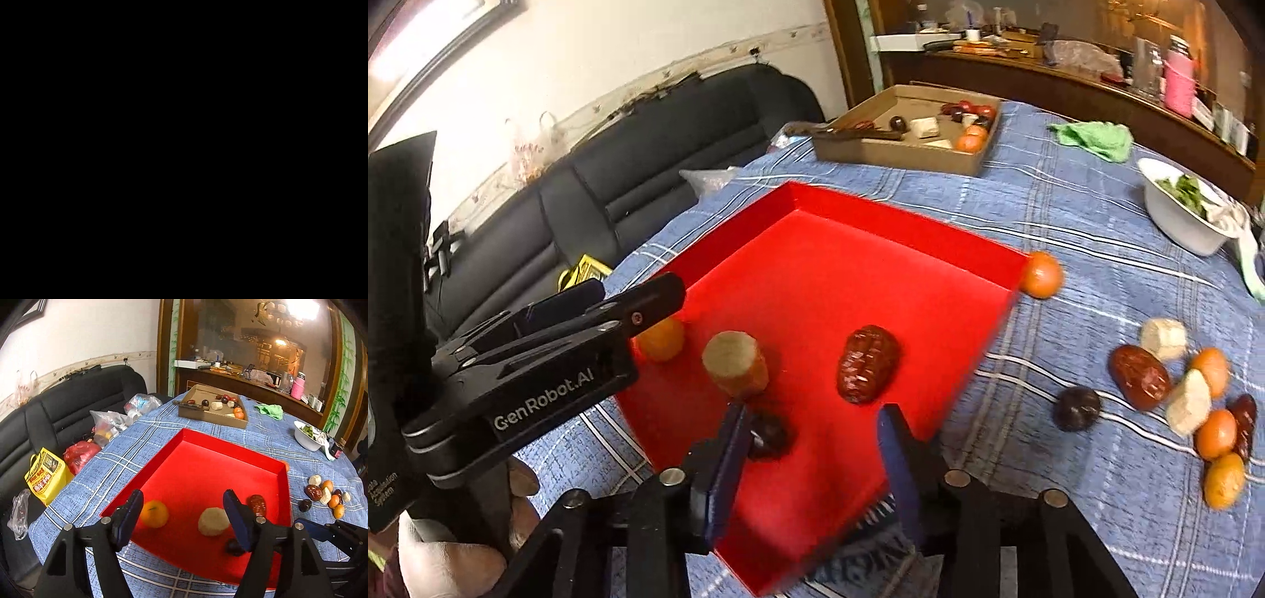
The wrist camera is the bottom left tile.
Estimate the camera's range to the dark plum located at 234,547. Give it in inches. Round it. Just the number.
5
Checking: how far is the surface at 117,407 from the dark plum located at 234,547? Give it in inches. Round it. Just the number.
43
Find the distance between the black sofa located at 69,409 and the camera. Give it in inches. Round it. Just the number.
27
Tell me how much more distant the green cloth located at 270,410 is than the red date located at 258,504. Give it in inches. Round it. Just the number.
13
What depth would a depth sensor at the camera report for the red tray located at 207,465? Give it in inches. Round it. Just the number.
10
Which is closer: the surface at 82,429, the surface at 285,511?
surface at 285,511
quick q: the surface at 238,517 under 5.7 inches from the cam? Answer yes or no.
Yes.
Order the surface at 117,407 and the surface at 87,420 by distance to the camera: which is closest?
surface at 87,420
